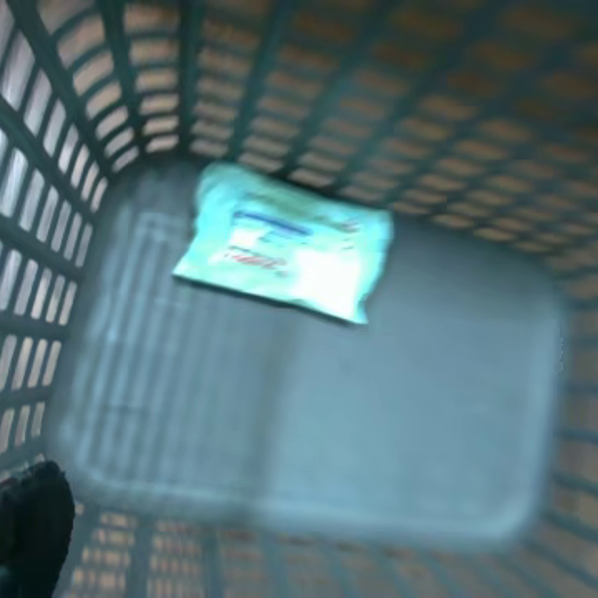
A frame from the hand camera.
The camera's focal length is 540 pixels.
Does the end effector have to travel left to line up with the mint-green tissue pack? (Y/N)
Y
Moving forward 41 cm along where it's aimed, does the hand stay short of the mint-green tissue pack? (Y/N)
N
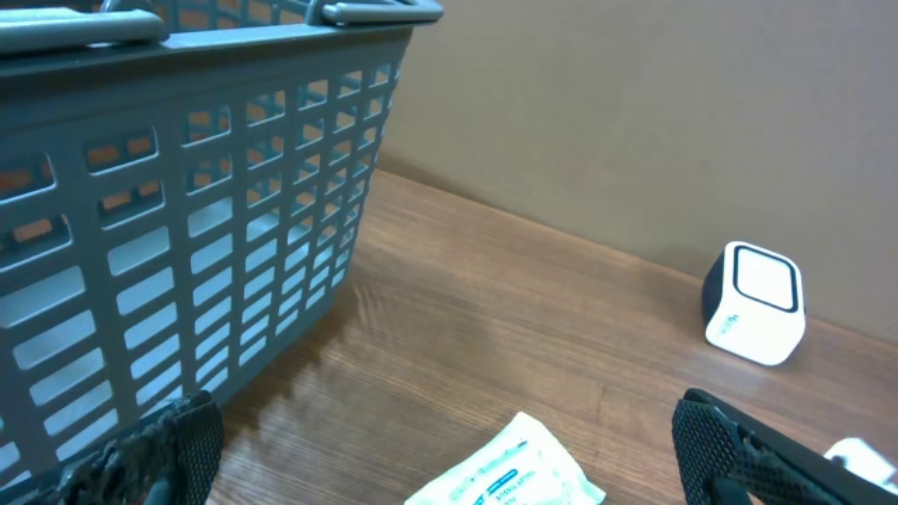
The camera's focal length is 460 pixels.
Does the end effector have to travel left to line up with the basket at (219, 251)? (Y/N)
Y
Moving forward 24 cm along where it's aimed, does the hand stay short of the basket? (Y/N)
N
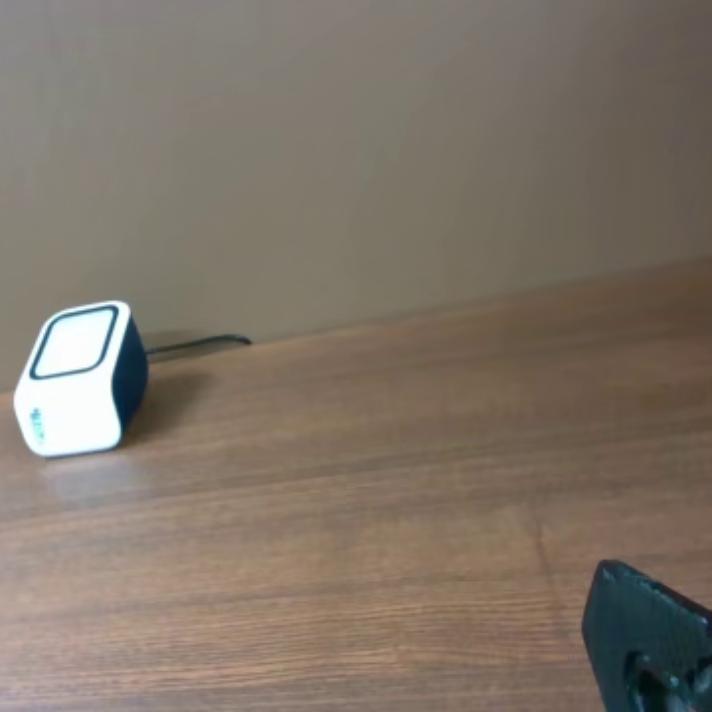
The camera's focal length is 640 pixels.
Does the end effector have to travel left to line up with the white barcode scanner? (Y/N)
Y
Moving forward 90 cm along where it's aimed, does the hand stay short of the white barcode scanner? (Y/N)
N
